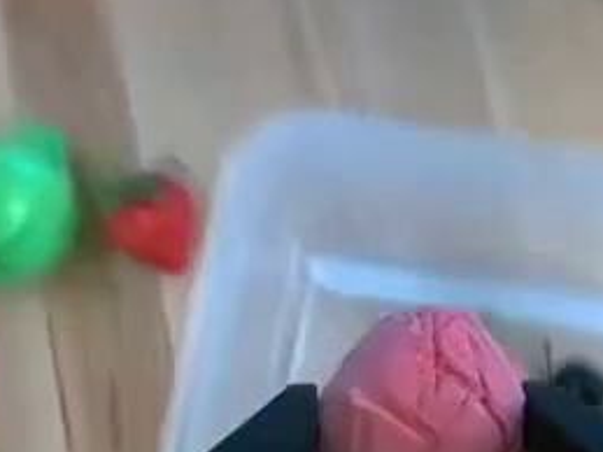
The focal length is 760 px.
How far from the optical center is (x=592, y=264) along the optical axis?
265mm

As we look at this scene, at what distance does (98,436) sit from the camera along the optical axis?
10.48 inches

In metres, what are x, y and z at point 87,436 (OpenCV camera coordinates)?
(-0.075, 0.074, 0.267)

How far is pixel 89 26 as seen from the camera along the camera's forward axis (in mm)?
299

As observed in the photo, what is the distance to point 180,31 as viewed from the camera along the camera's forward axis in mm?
296

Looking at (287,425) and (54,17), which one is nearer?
(287,425)

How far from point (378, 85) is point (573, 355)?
121 mm

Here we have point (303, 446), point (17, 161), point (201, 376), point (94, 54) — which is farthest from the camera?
point (94, 54)

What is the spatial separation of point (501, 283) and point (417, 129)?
0.064 metres

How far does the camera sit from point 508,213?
27.1 centimetres

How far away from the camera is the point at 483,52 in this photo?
0.935 ft

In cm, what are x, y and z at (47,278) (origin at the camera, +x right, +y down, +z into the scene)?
(-9.1, 1.9, 28.0)

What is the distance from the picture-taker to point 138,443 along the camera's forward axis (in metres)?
0.265

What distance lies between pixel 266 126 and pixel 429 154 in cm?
6.1

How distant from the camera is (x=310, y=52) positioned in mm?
290

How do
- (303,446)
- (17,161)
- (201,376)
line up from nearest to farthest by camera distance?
1. (303,446)
2. (17,161)
3. (201,376)

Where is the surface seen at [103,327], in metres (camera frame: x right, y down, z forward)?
(-0.070, 0.037, 0.274)

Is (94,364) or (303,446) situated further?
(94,364)

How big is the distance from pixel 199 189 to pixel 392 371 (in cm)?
19.2

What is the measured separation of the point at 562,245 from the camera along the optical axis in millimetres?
267

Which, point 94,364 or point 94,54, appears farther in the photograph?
point 94,54

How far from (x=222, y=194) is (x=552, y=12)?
0.463ft
